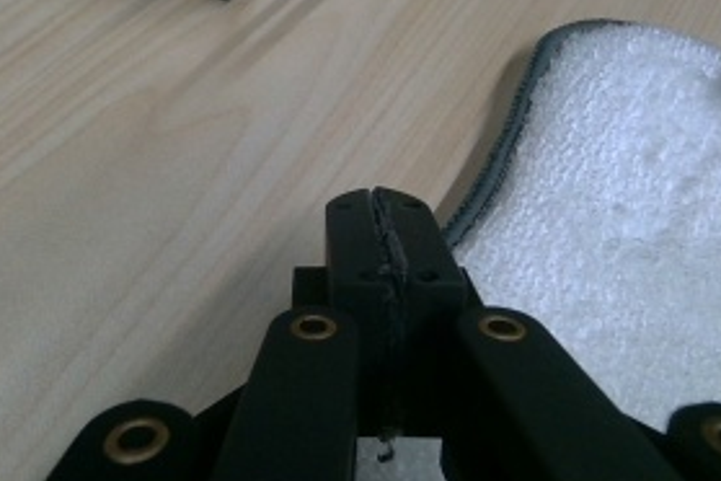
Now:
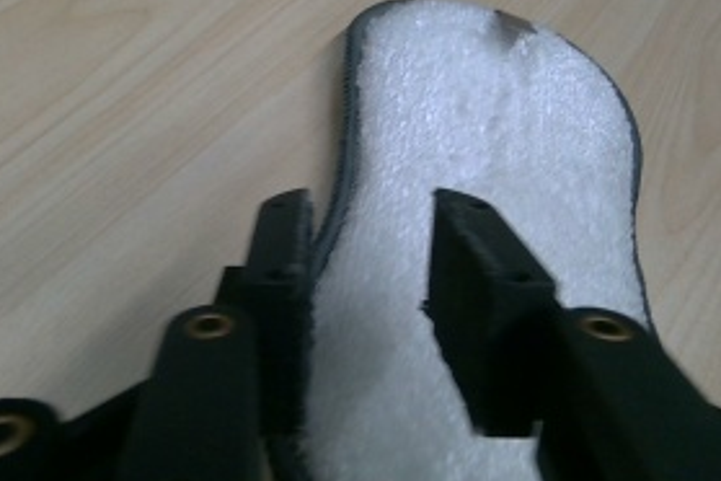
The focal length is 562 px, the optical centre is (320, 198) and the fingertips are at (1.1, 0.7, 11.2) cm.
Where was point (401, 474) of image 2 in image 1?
out of view
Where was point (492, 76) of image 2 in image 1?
[705, 129]
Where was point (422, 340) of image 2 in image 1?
out of view
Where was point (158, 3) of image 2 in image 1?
[255, 97]
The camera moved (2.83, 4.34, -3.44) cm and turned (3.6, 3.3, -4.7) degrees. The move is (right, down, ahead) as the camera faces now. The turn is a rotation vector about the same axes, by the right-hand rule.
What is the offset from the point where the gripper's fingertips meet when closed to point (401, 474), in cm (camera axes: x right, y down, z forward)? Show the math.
Same point in image 1: out of view, so can't triangulate
Estimated depth: about 9.8 cm
Right of the camera = (x - centre x) * depth / focal length = (401 - 320) * 9.8 / 562 = 1.4 cm
Down from the camera = (y - centre y) * depth / focal length = (474 - 198) * 9.8 / 562 = 4.8 cm
Offset = (right, down, depth) - fingertips = (1.4, 4.8, 9.8) - (1.1, 0.7, 11.2) = (0.3, 4.1, -1.4) cm
Would the fingertips close on that exact spot? no
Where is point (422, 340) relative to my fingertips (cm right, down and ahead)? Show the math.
Same point in image 1: out of view, so can't triangulate
Estimated depth: about 11.7 cm
Right of the camera = (x - centre x) * depth / focal length = (422 - 320) * 11.7 / 562 = 2.1 cm
Down from the camera = (y - centre y) * depth / focal length = (340 - 198) * 11.7 / 562 = 3.0 cm
Offset = (right, down, depth) - fingertips = (2.1, 3.0, 11.7) - (1.1, 0.7, 11.2) = (1.0, 2.3, 0.5) cm
Would the fingertips close on that exact spot? no
